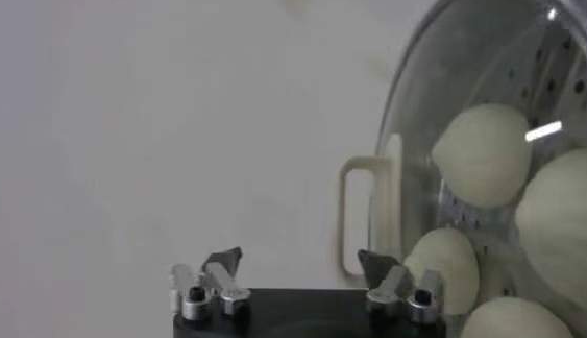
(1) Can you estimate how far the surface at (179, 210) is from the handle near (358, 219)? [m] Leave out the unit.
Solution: 0.299
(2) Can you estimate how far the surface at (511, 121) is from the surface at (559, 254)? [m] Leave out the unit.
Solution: 0.133
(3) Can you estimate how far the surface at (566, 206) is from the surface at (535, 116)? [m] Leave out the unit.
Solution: 0.114
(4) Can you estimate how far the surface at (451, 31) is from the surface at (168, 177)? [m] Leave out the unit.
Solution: 0.485
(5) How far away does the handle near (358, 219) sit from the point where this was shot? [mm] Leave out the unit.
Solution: 570
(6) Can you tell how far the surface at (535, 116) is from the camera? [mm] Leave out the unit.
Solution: 246
